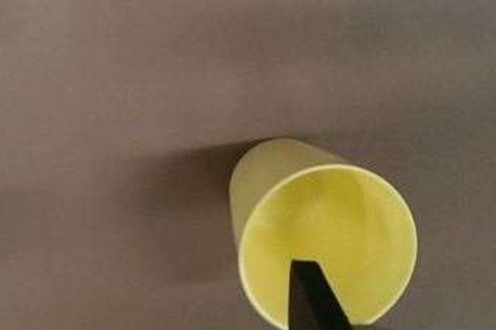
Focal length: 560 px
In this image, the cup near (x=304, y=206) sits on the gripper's right.
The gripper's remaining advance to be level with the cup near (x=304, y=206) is 15 cm.
